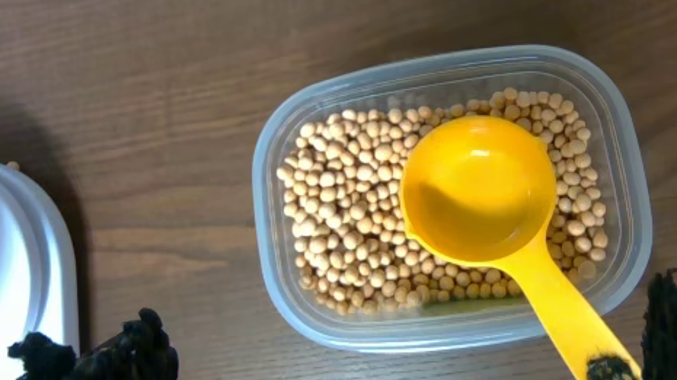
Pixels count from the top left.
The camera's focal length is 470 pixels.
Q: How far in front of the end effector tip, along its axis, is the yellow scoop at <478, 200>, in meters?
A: 0.118 m
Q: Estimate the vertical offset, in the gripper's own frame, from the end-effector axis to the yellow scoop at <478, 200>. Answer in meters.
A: 0.027 m down
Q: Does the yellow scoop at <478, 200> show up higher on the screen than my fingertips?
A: yes
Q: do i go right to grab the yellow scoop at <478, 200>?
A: yes
